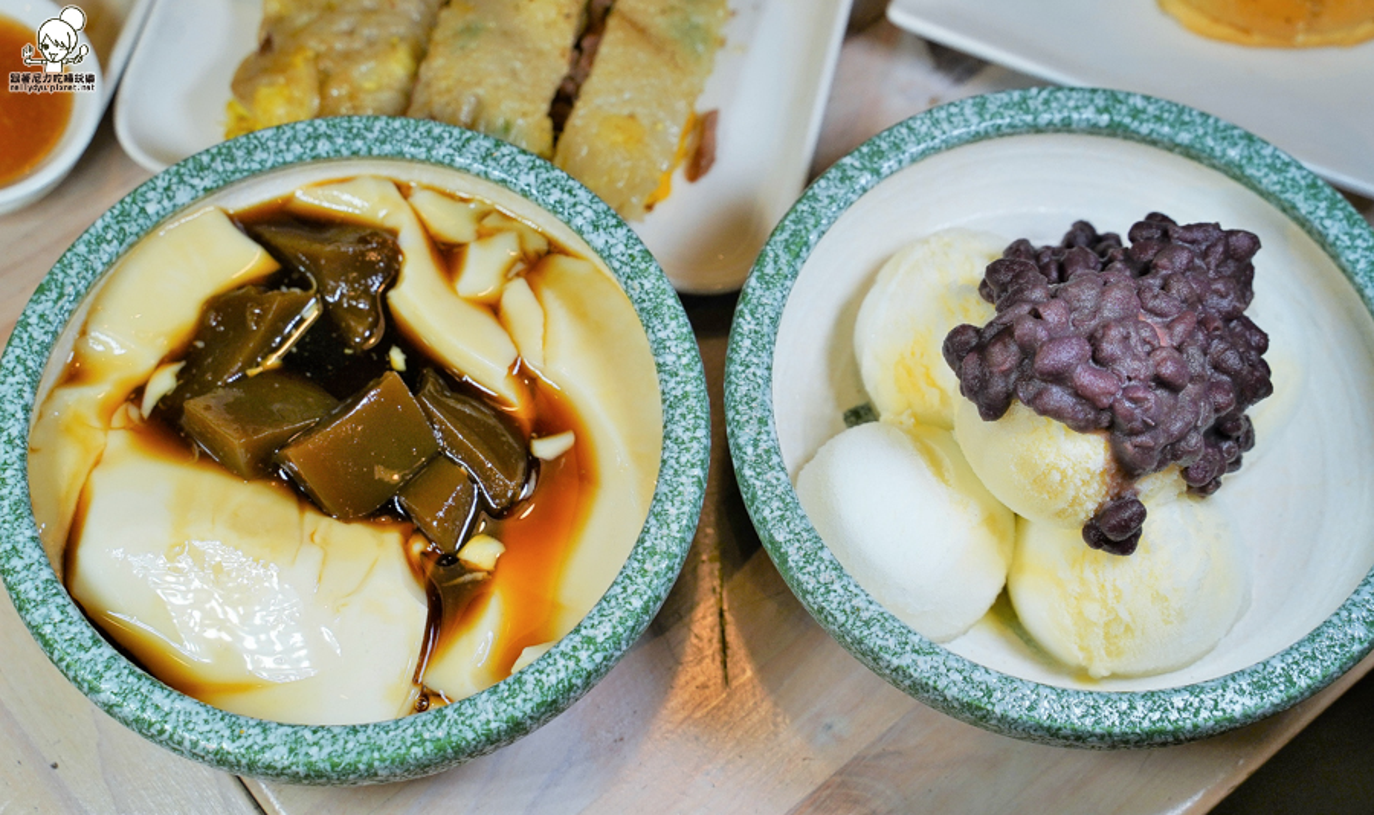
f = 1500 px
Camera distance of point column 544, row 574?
Around 13.2 inches.
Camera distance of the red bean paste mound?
Around 12.1 inches.
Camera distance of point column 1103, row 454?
Around 12.4 inches.
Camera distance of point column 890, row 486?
Around 13.4 inches.
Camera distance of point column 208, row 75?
Around 17.6 inches.
